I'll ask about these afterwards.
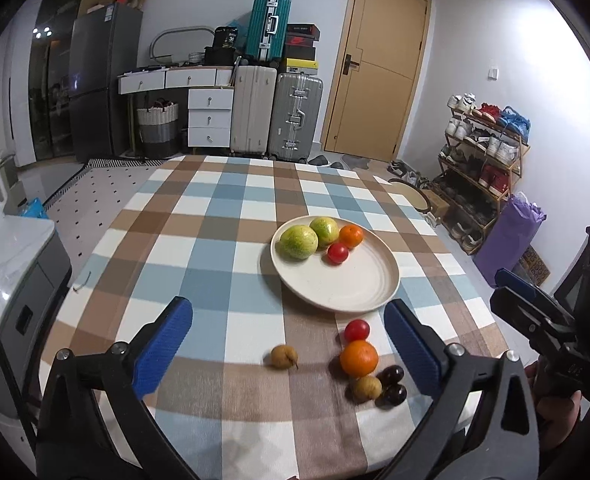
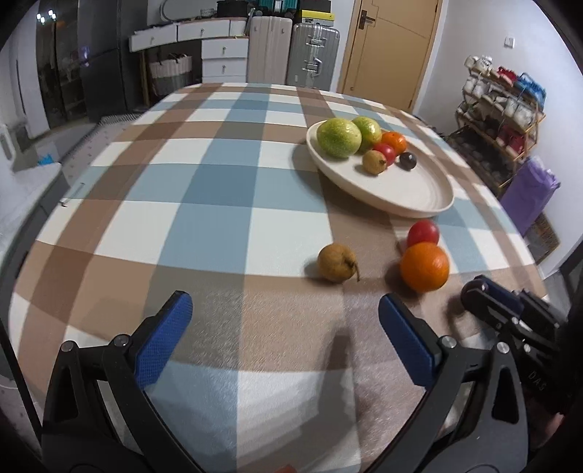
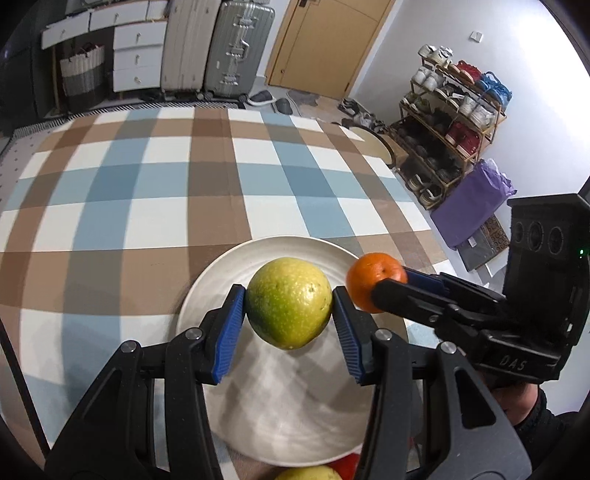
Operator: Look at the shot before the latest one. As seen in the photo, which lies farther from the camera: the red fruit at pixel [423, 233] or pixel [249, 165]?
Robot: pixel [249, 165]
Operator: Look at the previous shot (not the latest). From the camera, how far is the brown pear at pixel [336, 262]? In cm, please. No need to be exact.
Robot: 16 cm
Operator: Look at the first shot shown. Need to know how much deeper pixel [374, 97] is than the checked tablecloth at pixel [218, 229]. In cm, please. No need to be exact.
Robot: 180 cm
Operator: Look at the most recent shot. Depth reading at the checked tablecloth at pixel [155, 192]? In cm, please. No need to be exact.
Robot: 25 cm
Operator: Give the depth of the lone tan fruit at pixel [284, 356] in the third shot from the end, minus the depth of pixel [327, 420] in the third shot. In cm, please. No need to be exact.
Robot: 8 cm
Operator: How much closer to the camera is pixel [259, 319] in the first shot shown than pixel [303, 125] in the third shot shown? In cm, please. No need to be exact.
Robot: 18 cm
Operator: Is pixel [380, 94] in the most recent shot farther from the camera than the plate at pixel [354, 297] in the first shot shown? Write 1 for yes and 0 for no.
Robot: 1
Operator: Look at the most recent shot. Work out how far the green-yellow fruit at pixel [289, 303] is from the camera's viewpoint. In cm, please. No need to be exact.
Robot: 10 cm
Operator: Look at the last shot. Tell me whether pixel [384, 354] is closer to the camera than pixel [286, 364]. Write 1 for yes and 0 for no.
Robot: 1
